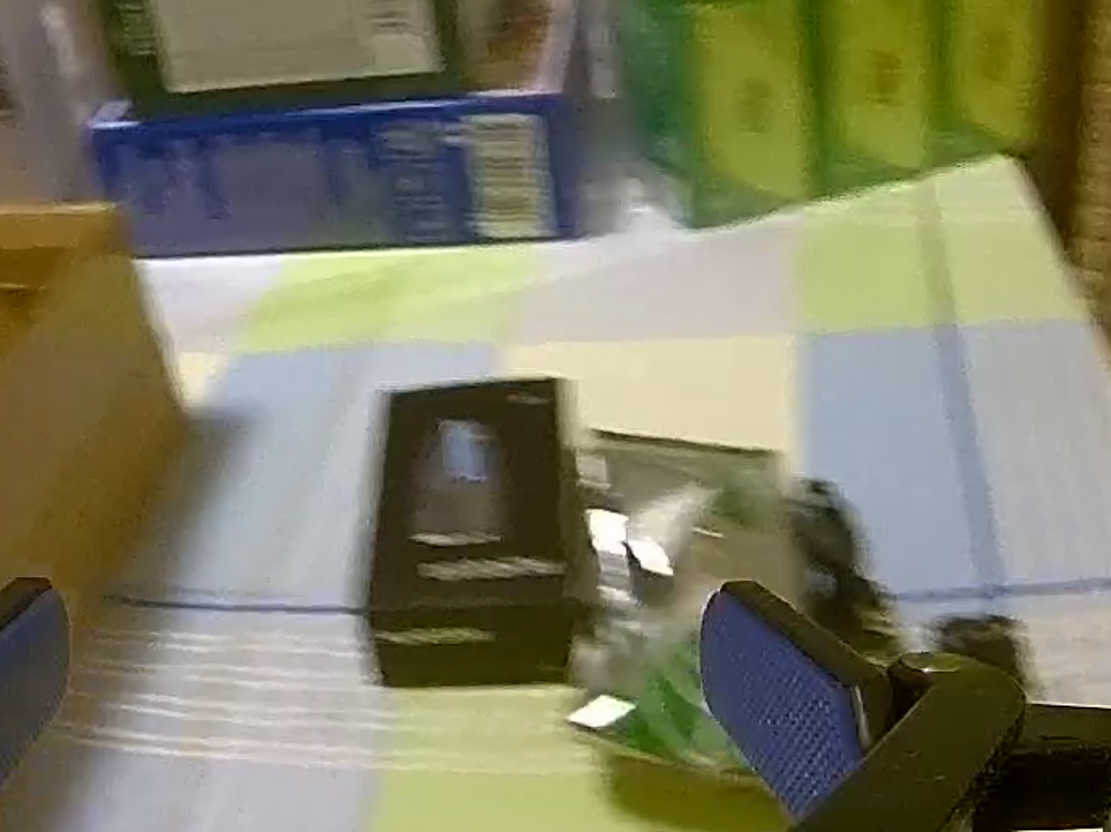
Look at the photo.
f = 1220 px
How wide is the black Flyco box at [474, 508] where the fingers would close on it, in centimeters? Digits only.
7.8
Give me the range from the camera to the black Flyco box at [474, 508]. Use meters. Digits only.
0.447
